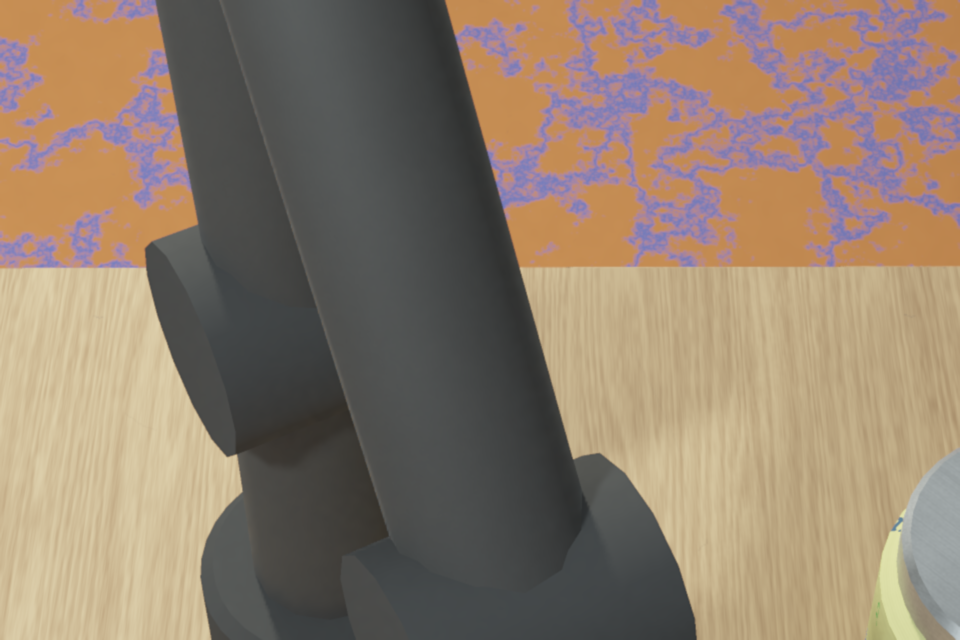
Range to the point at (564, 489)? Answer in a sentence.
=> The picture puts the point at (564, 489) at a depth of 0.500 m.
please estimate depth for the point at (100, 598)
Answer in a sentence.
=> The point at (100, 598) has a depth from the camera of 0.690 m.
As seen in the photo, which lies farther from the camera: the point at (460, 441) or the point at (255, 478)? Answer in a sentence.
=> Between the point at (460, 441) and the point at (255, 478), the more distant from the lens is the point at (255, 478).
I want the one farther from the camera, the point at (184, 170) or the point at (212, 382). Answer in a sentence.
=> Comparing how far the point at (184, 170) and the point at (212, 382) are from the camera, the farther is the point at (184, 170).
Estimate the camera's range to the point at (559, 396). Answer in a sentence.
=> In this image, the depth of the point at (559, 396) is roughly 0.738 m.
